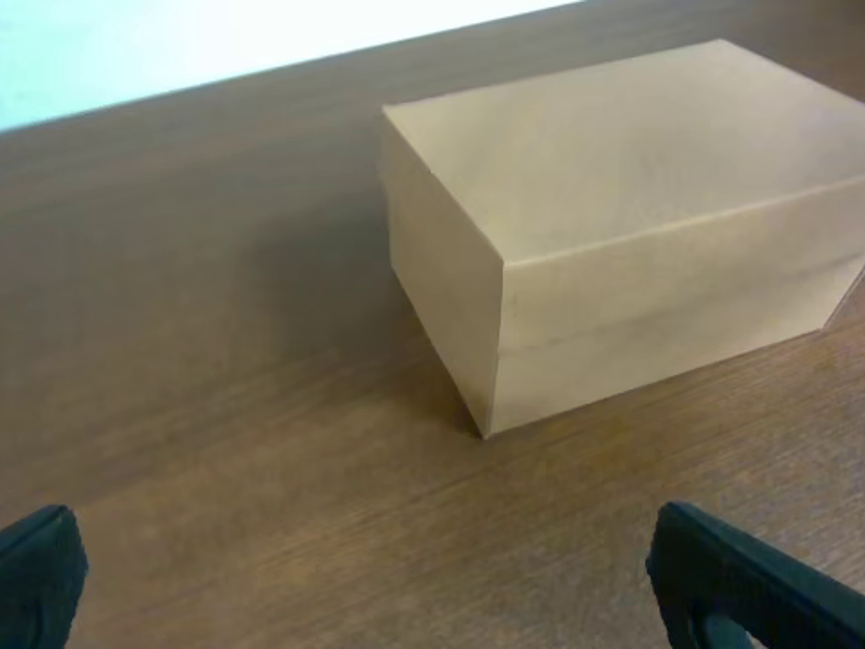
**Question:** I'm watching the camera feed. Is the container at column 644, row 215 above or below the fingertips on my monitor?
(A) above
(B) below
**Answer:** (A) above

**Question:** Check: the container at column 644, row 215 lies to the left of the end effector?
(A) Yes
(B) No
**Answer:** (B) No

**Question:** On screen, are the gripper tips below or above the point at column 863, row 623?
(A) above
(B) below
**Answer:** (A) above

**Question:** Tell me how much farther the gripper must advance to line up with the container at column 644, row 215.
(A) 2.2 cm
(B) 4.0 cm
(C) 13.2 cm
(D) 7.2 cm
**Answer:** (C) 13.2 cm

